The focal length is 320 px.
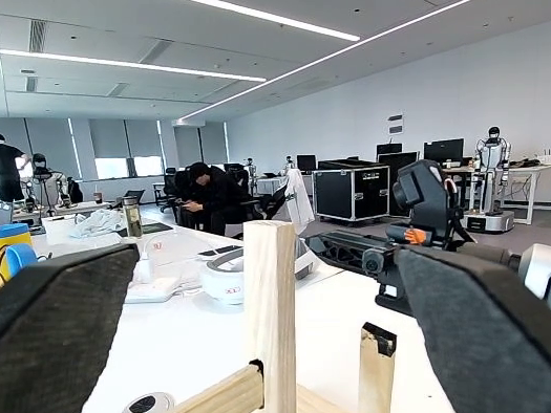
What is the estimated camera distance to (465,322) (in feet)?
0.207

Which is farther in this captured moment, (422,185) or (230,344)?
(230,344)

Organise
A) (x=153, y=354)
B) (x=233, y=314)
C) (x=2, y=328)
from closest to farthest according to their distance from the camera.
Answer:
(x=2, y=328), (x=153, y=354), (x=233, y=314)

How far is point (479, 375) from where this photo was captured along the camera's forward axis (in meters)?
0.059

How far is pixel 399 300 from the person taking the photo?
0.214 meters

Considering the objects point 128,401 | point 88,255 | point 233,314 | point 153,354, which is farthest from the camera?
point 233,314

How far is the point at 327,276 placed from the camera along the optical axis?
74.5 centimetres

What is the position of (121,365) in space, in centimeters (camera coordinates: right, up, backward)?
(-22.6, -23.3, -44.2)

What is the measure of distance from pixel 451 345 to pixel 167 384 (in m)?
0.424

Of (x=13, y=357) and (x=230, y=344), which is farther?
(x=230, y=344)

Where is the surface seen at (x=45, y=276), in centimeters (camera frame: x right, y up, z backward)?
(-4.5, -1.4, -6.0)

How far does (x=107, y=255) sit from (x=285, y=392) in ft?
0.531

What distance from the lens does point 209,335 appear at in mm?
508

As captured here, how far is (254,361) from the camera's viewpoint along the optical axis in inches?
7.85

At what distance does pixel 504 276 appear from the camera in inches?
2.44

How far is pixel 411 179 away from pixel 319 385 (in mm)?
283

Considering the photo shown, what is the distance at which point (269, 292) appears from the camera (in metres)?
0.198

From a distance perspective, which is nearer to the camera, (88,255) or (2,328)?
(2,328)

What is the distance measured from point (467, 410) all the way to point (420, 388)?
364 mm

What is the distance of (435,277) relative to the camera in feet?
0.236

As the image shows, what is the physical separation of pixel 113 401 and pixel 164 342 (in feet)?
0.444

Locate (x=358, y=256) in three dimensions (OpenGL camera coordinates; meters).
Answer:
(0.061, -0.037, -0.234)

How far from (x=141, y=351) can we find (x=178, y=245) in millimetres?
703
